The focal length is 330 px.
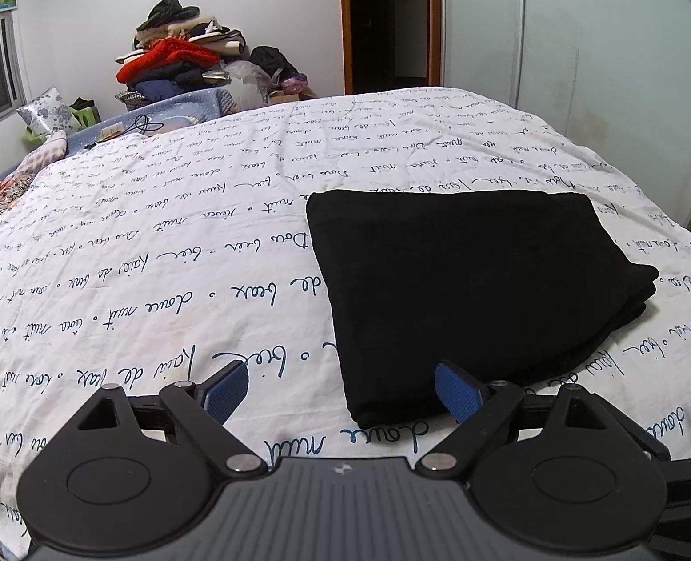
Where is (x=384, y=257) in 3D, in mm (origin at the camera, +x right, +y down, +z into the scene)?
(29, -17, 247)

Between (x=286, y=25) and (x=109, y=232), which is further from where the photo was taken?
(x=286, y=25)

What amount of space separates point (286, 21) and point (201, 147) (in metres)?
2.380

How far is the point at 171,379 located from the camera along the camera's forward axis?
7.69 inches

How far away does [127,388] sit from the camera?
189mm

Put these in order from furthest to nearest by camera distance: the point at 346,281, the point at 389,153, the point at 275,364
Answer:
the point at 389,153 > the point at 346,281 > the point at 275,364

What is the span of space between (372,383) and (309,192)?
26.6cm

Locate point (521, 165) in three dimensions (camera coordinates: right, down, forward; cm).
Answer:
(24.8, -16.3, 40.4)

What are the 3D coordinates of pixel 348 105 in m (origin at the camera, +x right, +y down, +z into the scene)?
(0.008, -0.394, 0.681)

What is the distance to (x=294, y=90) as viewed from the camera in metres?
2.214

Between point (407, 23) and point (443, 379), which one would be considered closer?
point (443, 379)

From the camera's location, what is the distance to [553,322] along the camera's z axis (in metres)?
0.185

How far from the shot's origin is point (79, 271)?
0.292 m

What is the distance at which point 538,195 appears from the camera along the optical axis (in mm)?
291

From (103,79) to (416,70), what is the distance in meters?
3.317

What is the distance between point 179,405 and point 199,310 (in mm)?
175

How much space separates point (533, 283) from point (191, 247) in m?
0.305

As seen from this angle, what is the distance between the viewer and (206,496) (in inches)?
1.85

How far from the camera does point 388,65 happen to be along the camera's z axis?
3308mm

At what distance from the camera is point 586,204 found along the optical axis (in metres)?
0.274

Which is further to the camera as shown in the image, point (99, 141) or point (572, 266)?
point (99, 141)

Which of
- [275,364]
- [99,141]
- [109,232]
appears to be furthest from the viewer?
[99,141]

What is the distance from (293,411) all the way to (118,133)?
4.663 feet
